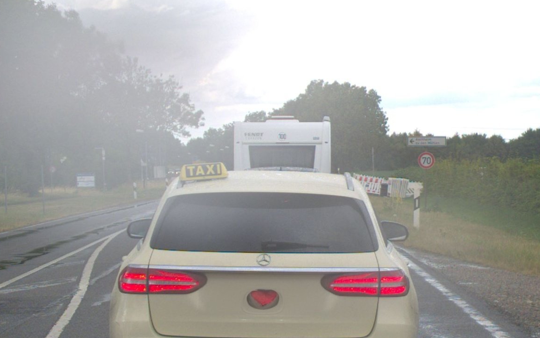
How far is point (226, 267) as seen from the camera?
8.69 metres

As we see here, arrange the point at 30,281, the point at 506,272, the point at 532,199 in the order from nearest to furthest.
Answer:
the point at 30,281, the point at 506,272, the point at 532,199

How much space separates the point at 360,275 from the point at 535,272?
48.8ft

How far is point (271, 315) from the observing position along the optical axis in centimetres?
868

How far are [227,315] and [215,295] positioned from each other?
0.13 meters

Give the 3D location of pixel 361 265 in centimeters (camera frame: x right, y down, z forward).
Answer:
(50, 52, 869)

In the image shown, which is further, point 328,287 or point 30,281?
point 30,281

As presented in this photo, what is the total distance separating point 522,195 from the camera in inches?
2110

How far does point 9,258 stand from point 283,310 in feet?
63.0

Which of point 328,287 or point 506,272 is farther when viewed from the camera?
point 506,272

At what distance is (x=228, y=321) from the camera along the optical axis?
8667 mm

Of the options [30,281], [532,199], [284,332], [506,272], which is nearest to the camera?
[284,332]

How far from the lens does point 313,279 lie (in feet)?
28.4

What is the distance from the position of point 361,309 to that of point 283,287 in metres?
0.44

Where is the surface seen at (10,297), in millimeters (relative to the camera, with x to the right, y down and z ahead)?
(-3029, 1488, 18621)

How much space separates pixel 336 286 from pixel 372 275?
8.1 inches

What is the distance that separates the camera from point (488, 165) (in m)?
64.4

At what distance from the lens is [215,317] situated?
28.3ft

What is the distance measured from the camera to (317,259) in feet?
28.5

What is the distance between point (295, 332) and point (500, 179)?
52203 millimetres

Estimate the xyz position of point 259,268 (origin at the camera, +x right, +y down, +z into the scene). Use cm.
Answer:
(-6, 53, 864)

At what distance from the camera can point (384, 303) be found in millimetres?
8642

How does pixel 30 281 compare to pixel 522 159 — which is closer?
pixel 30 281
